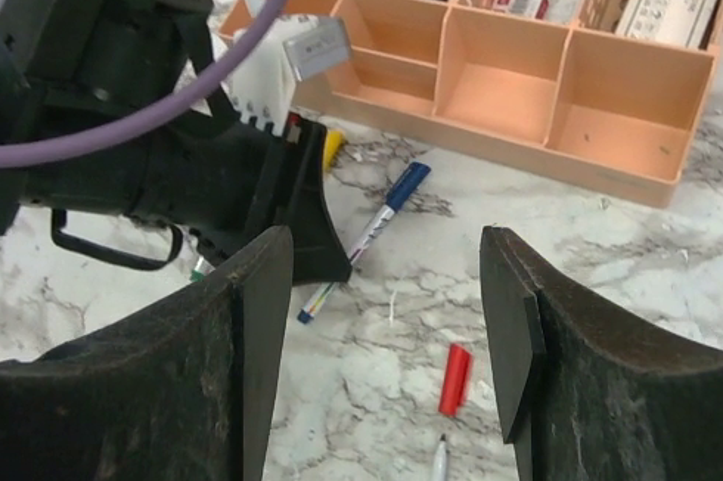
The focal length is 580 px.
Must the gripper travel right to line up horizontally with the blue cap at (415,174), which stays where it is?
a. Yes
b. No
a. Yes
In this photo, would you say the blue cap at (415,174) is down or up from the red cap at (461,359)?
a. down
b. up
b. up
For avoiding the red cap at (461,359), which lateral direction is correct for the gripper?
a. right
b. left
b. left
